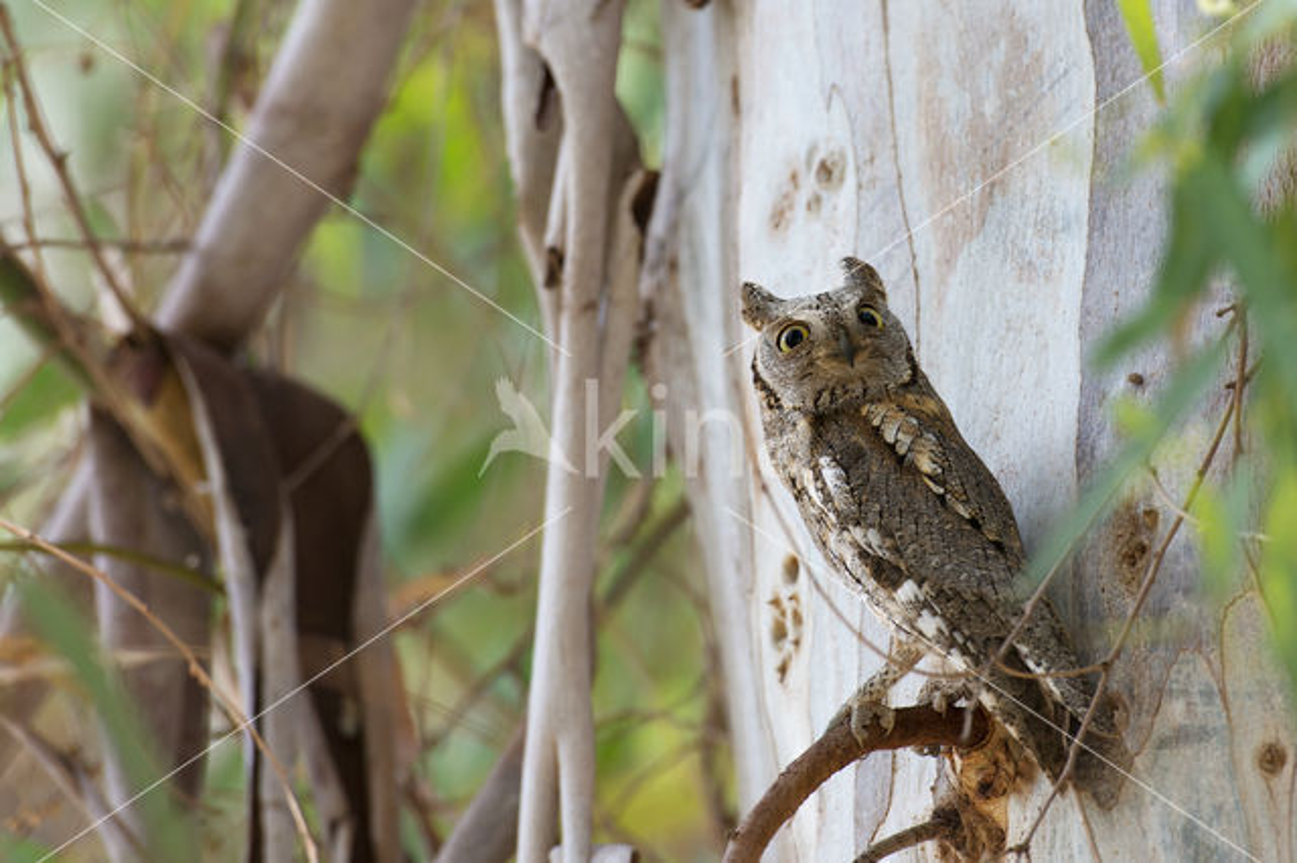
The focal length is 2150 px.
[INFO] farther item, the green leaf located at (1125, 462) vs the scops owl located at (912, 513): The scops owl
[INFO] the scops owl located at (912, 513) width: 6.2 cm
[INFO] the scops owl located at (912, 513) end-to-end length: 21.0 cm
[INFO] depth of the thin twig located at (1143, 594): 65.6 cm
